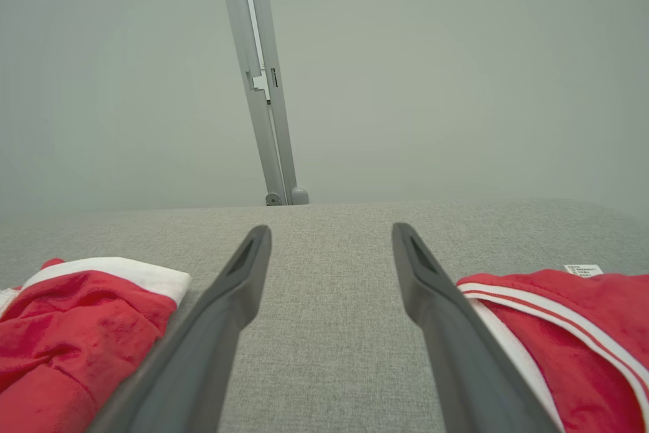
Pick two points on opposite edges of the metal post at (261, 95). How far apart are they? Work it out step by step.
Actual size ≈ 7.5 cm
Opposite edges: (247, 98), (283, 91)
Size in pixels = √((283 − 247)² + (98 − 91)²) = 37 px
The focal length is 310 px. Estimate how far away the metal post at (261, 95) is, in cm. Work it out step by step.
Depth = focal length × actual size ÷ size in pixels = 310 × 7.5 ÷ 37 = 62.8 cm
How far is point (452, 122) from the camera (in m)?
0.603
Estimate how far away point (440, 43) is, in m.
0.537
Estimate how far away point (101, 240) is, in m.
0.365
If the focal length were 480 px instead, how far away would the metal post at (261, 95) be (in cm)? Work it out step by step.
Depth = focal length × actual size ÷ size in pixels = 480 × 7.5 ÷ 37 = 97.3 cm
